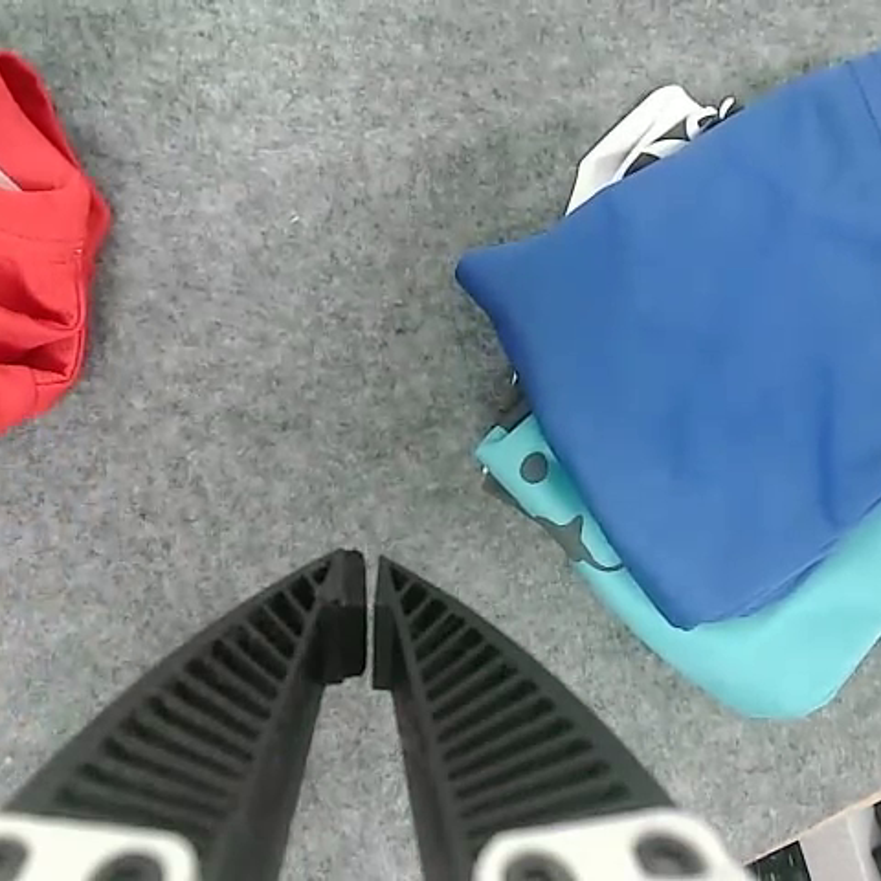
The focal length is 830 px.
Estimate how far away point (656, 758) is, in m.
0.314
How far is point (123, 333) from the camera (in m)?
0.280
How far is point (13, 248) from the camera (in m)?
0.251
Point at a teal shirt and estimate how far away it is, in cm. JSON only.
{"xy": [771, 650], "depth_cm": 26.4}
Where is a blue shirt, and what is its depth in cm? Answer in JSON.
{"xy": [735, 331], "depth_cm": 26.8}
